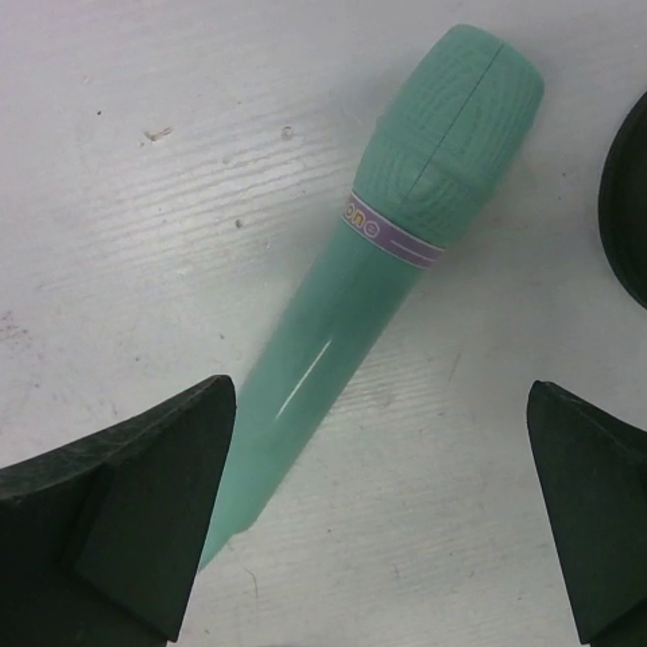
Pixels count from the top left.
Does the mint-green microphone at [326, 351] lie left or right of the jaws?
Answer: left
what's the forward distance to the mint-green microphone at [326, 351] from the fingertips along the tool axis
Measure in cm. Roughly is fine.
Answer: 3cm
